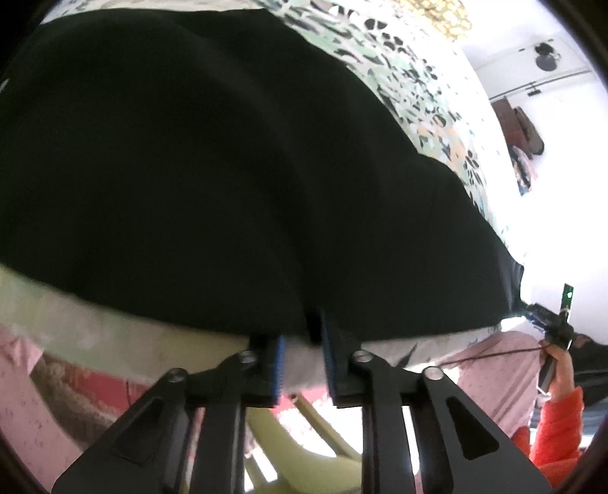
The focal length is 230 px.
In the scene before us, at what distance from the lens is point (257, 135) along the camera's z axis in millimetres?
120

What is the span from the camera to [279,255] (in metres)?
0.124

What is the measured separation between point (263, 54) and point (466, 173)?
0.363 metres

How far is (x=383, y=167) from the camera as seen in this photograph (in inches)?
6.77

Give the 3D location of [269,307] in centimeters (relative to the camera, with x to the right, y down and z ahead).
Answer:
(-1.5, 2.7, 10.8)

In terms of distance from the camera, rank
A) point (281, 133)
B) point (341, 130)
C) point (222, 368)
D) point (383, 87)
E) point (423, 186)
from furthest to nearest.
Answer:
point (383, 87) → point (423, 186) → point (341, 130) → point (281, 133) → point (222, 368)

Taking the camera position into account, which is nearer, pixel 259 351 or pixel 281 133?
pixel 259 351

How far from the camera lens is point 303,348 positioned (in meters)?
0.135

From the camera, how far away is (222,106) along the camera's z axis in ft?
0.362

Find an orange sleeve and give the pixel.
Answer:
[559,426]

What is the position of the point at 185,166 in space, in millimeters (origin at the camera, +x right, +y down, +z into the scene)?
(-59, -44, 104)

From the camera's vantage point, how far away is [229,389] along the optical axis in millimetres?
61

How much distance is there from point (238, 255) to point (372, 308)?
9.8 cm

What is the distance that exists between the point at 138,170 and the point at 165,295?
64mm

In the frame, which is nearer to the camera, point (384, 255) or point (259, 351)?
point (259, 351)

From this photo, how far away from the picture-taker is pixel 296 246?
0.433 ft

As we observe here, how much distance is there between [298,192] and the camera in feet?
0.434
